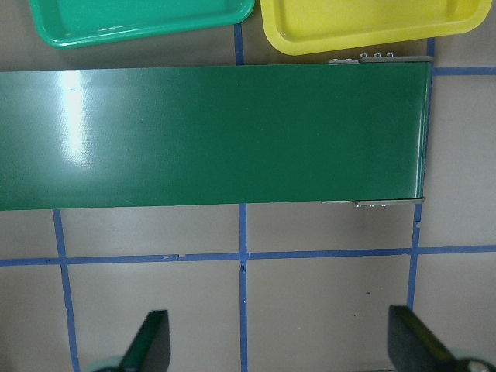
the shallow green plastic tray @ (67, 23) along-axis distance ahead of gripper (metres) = 0.291
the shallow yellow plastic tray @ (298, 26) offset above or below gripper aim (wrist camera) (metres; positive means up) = +0.218
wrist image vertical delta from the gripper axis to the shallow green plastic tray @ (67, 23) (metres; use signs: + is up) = +0.220
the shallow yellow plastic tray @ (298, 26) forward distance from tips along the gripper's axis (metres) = 0.300
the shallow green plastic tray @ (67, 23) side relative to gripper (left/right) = left
